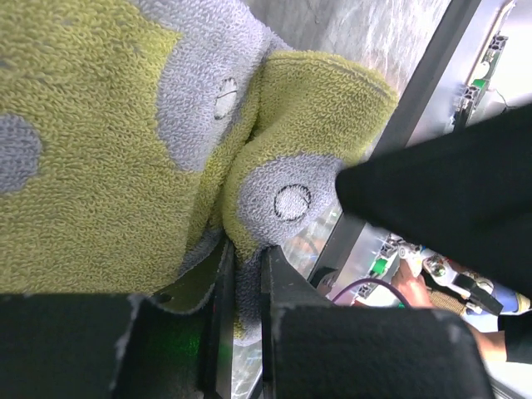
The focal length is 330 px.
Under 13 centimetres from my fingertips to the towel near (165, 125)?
yes
